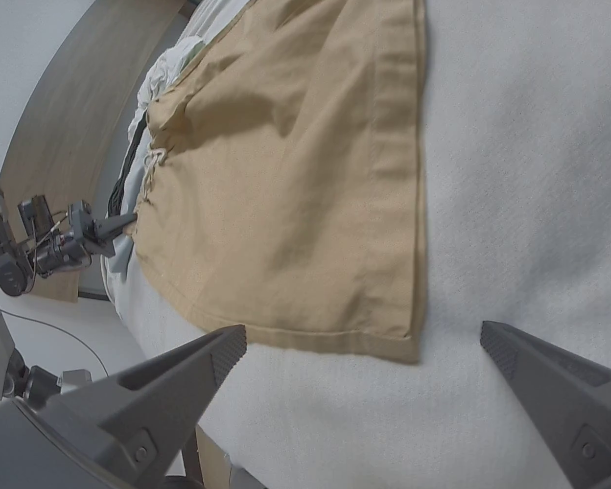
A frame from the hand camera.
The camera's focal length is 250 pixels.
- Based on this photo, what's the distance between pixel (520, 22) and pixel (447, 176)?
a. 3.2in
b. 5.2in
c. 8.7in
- a
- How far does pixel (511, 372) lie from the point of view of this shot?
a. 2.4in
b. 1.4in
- a
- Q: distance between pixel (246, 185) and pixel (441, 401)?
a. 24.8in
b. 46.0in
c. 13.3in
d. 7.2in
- d
